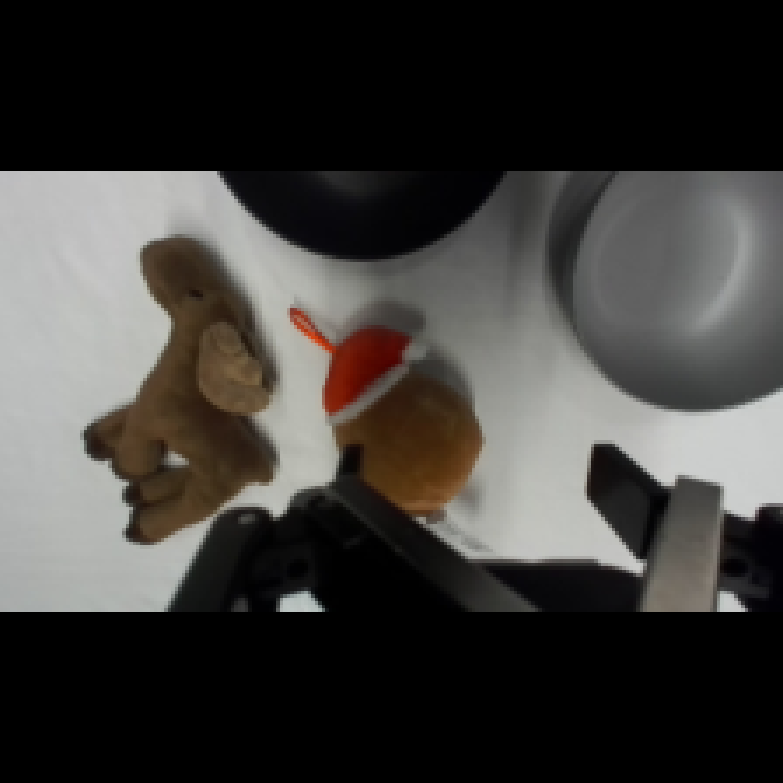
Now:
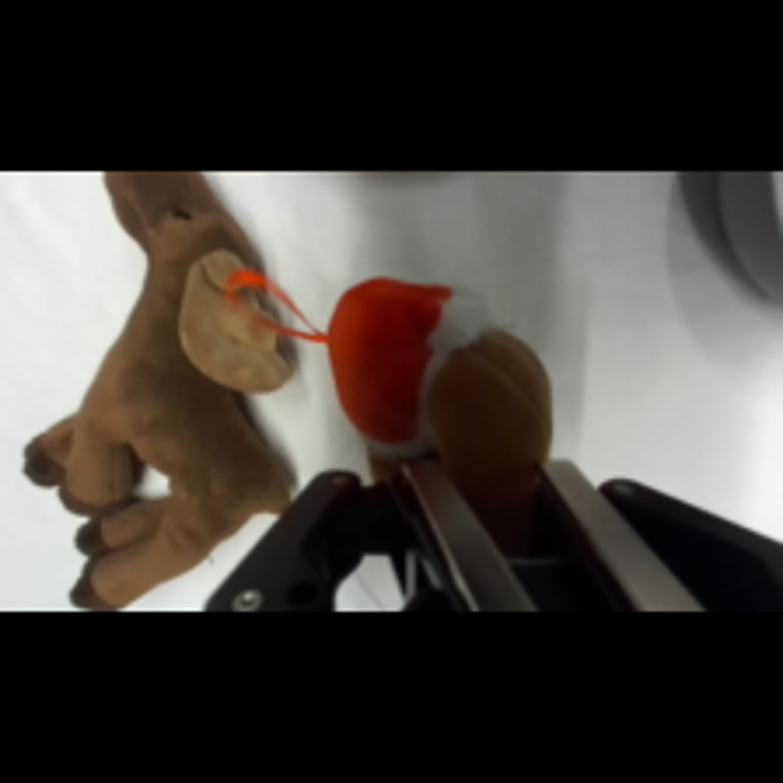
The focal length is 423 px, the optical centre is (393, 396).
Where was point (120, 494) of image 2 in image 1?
[154, 468]
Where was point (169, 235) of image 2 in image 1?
[187, 309]
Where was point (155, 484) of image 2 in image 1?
[176, 459]
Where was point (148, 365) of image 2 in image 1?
[176, 393]
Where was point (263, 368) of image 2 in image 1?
[253, 399]
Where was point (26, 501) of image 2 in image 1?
[84, 468]
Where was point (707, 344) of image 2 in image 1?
[564, 378]
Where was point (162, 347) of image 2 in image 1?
[184, 382]
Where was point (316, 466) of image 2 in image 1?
[290, 450]
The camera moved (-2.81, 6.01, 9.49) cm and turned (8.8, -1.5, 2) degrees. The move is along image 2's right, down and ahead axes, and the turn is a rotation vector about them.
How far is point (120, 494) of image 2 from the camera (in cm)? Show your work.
Same point in image 1: (154, 468)
Lens distortion: small
With the camera's turn undone = (154, 468) rotated by (-8.8, 1.5, -2) degrees = (163, 544)
Parallax in y = 544 - 494 = 50 px
Pixels from centre = 544 - 396 = 148 px
Depth = (focal length · move down - pixels from centre · move ahead) / parallax = (423 · 6.01 - 148 · 9.49) / 50 = (2542.23 - 1404.52) / 50 = 1137.71 / 50 = 22.8 cm
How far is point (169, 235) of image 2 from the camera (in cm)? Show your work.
Same point in image 1: (187, 309)
Lens distortion: small
With the camera's turn undone = (187, 309) rotated by (-8.8, 1.5, -2) degrees = (202, 383)
Parallax in y = 383 - 235 = 148 px
Pixels from centre = 383 - 396 = -13 px
Depth = (focal length · move down - pixels from centre · move ahead) / parallax = (423 · 6.01 - (-13) · 9.49) / 148 = (2542.23 - (-123.37)) / 148 = 2665.6 / 148 = 18.0 cm
